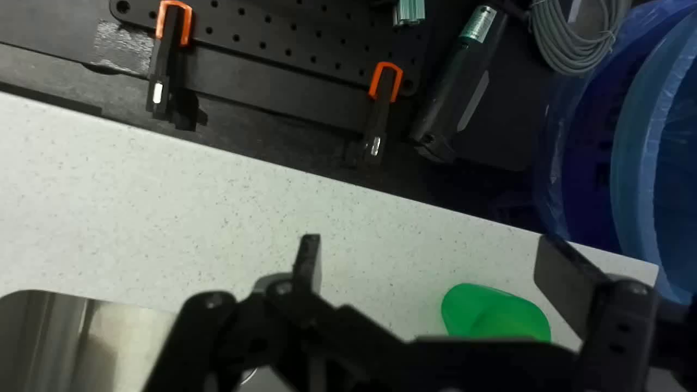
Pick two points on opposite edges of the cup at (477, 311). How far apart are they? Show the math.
True span ≈ 9.8 cm
Edges: (440, 310), (544, 313)
Apparent span = √((544 - 440)² + (313 - 310)²) = 104 px
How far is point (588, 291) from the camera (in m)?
0.125
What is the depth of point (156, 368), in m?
0.086
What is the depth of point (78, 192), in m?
0.339
